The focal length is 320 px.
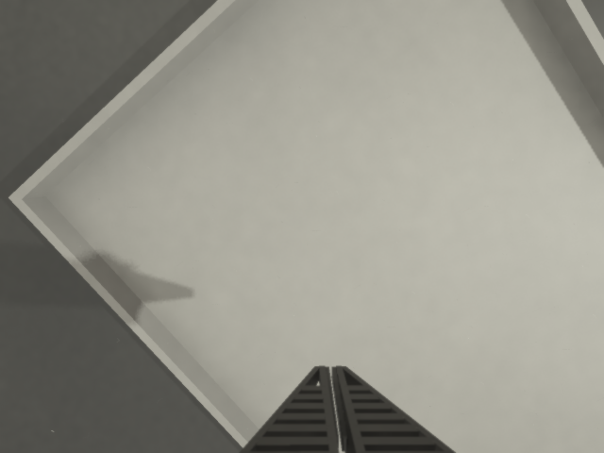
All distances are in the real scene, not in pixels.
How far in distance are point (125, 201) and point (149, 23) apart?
79 millimetres

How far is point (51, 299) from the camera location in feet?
0.552

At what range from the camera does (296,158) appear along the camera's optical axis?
0.481 ft

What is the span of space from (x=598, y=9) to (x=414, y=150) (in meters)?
0.091

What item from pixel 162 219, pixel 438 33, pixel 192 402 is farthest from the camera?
pixel 192 402

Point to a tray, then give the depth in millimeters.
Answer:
(358,211), 150 millimeters

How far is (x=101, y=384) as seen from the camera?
0.178m

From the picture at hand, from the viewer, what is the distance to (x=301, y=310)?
0.161 metres

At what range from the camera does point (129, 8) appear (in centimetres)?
13.9

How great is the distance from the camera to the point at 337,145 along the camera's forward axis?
14.5 centimetres

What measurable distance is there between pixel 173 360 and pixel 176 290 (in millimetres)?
33

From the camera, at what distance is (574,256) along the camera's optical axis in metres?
0.151

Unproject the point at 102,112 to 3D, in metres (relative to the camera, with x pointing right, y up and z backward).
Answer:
(-0.082, 0.047, -0.133)

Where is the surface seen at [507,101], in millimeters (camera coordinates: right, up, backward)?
(88, 54, -139)

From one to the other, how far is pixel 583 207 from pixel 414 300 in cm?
8.6

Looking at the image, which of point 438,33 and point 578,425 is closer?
point 438,33

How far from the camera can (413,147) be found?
144 millimetres

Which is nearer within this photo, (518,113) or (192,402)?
(518,113)
